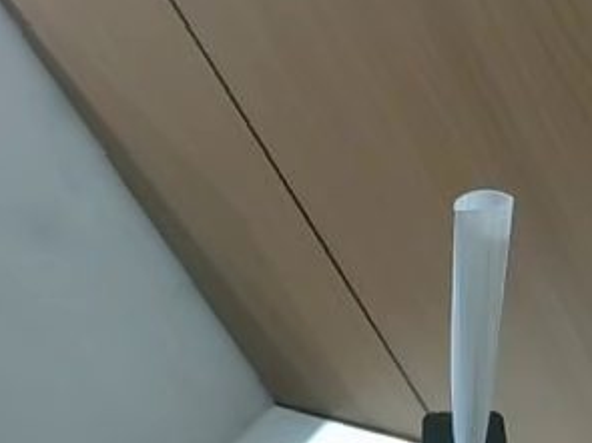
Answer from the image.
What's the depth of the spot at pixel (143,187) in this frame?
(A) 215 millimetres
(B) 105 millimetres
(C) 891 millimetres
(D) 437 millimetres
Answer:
C
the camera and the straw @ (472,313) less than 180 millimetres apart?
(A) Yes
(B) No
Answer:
A
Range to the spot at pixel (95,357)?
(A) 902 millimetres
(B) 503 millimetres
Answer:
A
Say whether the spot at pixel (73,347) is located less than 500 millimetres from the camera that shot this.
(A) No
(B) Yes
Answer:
A
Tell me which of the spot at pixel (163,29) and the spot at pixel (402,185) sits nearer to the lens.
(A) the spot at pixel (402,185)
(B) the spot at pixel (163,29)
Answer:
A
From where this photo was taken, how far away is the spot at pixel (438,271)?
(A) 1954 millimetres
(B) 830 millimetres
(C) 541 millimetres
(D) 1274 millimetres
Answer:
C
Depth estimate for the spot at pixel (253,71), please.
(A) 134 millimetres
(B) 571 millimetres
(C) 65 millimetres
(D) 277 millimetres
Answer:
B
